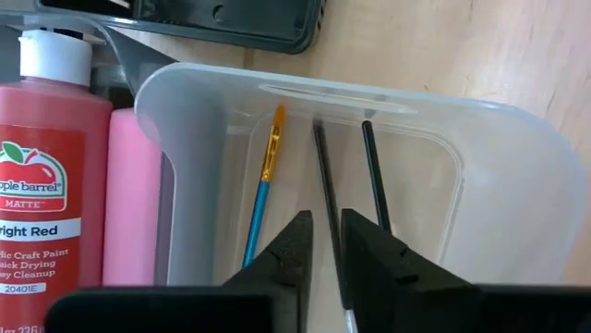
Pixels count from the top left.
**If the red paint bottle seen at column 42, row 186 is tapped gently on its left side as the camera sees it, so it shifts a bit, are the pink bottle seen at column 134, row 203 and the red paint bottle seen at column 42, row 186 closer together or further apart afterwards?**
closer together

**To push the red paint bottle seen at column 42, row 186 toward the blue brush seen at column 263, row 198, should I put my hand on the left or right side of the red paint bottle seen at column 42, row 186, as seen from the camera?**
left

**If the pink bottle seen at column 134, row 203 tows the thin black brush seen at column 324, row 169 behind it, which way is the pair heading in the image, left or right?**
left

